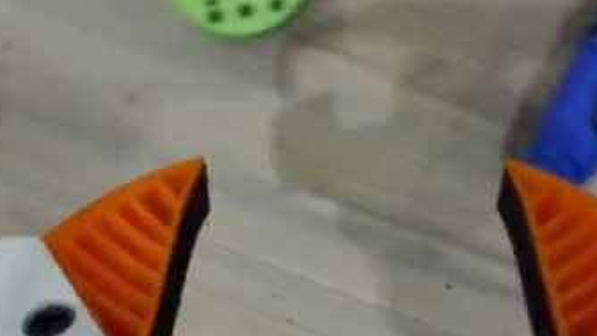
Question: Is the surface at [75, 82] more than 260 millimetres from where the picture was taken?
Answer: yes

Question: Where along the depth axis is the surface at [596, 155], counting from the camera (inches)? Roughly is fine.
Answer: Somewhere near 15 inches.

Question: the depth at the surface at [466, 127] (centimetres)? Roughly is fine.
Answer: The camera is 43 centimetres from the surface at [466, 127].

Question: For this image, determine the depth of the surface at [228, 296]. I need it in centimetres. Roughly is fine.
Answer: Depth: 46 centimetres.

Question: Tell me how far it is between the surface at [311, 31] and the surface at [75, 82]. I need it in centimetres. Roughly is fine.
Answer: About 16 centimetres.

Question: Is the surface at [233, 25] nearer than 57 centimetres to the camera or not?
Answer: yes

